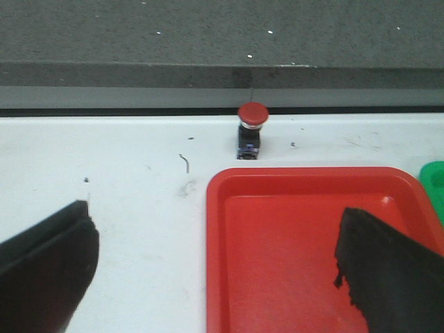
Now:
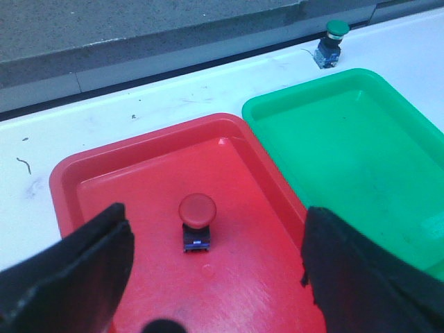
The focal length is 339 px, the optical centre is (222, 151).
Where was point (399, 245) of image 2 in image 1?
out of view
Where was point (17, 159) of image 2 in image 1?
[180, 155]
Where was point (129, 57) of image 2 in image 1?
[309, 85]
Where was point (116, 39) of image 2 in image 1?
[307, 66]
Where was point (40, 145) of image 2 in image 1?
[203, 147]
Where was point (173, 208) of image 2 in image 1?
[318, 257]
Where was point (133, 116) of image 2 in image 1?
[292, 144]
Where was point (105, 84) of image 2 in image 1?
[273, 105]
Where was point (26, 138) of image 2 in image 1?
[192, 138]
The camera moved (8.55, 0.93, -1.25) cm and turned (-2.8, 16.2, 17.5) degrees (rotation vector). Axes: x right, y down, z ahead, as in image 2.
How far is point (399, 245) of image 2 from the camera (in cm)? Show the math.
Match in image 1: out of view, so can't triangulate
Depth by eye ≈ 41.6 cm
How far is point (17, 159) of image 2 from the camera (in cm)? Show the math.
Match in image 1: (180, 155)
Lens distortion: small
With the camera's turn undone = (180, 155) rotated by (2.8, -16.2, -17.5) degrees = (79, 167)
Disparity in x = 79 - 17 = 62 px
Pixels from centre = 79 - 222 = -143 px
Depth = (focal length · move right - pixels from centre · move ahead) / disparity = (339 · 8.55 - (-143) · (-1.25)) / 62 = (2898.45 - 178.75) / 62 = 2719.7 / 62 = 43.9 cm
